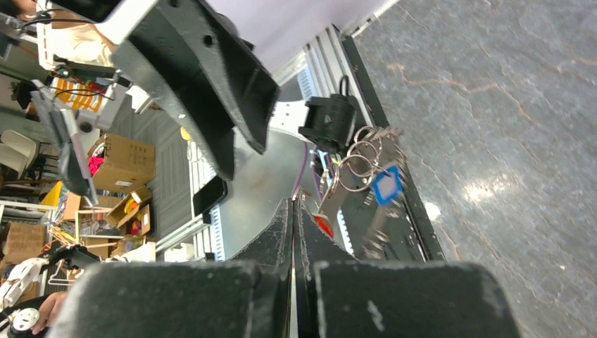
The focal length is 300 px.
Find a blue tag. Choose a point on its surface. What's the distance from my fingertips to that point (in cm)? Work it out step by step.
Where the fingertips would meet: pixel (293, 205), depth ≈ 14.9 cm
Blue tag: pixel (386, 184), depth ≈ 52.9 cm
Forward = object depth − fingertip depth = 52.9 − 14.9 = 38.0 cm
Right of the fingertips ≈ 15.8 cm
Down from the fingertips ≈ 0.9 cm
Distance = √(forward² + right² + down²) = √(38.0² + 15.8² + 0.9²) = 41.2 cm
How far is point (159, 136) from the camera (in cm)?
300.5
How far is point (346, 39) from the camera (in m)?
0.695
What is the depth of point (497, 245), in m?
0.415
